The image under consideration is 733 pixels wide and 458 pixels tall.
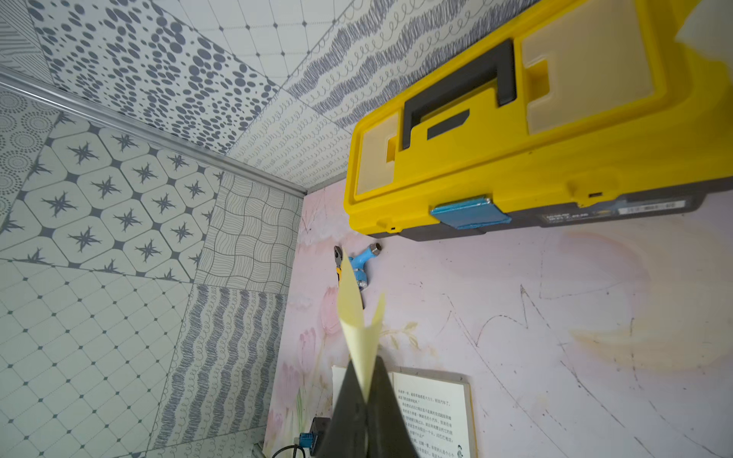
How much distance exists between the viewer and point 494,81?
0.253 m

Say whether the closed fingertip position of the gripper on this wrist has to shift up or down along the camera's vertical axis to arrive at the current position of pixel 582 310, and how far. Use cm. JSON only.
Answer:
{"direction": "down", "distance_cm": 3.9}

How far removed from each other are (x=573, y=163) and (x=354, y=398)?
211 millimetres

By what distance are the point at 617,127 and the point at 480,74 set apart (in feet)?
0.437

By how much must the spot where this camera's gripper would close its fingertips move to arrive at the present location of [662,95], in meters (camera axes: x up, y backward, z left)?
(0.122, -0.057, -0.177)

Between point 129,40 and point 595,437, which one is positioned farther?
point 129,40

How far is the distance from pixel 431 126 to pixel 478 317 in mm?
258

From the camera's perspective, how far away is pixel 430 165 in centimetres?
27.3

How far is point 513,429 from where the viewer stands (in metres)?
0.308

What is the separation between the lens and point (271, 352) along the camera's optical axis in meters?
0.807

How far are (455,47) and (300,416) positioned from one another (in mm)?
765

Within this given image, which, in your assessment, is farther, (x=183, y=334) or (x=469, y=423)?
(x=183, y=334)

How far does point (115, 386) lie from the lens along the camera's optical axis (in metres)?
0.569

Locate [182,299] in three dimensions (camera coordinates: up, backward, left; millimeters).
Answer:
(-182, -672, 472)

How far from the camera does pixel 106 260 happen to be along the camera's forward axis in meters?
0.584

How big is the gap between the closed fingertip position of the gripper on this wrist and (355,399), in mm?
24

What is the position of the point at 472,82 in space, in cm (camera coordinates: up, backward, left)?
(13.8, -26.6, -11.5)

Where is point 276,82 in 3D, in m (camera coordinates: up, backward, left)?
(0.243, -0.470, 0.157)

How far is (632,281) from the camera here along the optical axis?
26.6 centimetres

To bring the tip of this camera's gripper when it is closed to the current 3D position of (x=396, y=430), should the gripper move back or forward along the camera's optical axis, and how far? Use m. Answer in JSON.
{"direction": "back", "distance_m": 0.033}

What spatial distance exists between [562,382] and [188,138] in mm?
889

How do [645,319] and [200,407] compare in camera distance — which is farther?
[200,407]

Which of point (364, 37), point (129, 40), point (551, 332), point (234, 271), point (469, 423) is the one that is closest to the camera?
point (551, 332)

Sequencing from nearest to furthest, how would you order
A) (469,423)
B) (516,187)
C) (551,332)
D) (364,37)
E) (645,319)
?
(516,187) → (645,319) → (551,332) → (469,423) → (364,37)

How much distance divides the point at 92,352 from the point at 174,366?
0.160 m

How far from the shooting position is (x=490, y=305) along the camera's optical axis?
361 mm

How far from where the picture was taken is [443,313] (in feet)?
1.349
